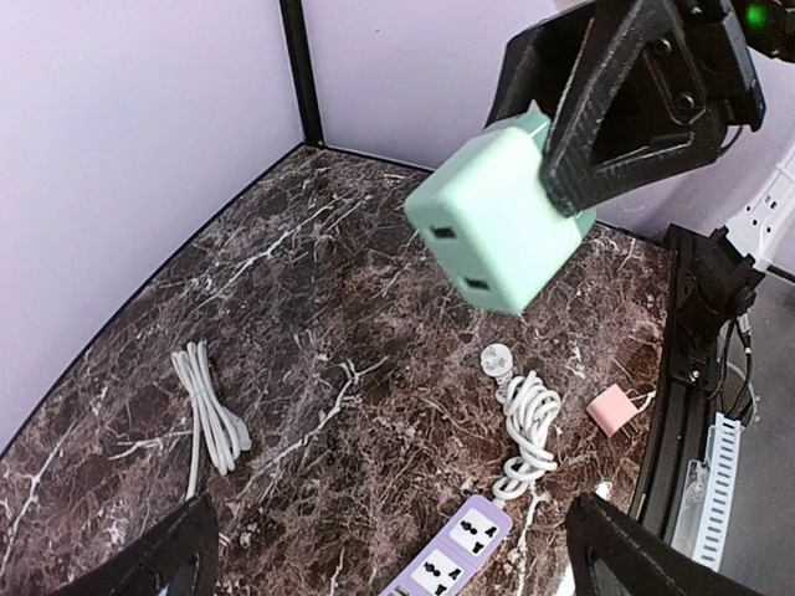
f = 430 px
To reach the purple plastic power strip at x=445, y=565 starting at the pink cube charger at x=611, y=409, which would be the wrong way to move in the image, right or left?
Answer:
right
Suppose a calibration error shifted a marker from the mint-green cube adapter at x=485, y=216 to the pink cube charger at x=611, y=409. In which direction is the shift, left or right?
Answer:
right
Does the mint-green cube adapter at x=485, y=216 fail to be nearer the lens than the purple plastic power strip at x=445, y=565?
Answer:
no
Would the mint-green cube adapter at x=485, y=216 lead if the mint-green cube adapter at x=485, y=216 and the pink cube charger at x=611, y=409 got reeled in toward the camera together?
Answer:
yes
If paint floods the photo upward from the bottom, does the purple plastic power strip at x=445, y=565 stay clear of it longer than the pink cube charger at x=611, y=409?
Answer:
no
